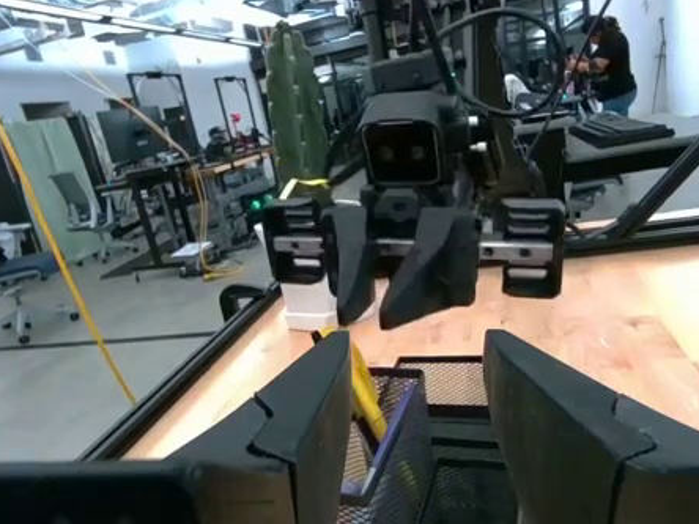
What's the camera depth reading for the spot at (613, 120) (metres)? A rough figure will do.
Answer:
1.3 metres
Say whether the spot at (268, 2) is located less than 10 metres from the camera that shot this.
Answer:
Yes
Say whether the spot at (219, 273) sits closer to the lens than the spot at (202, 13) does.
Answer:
Yes
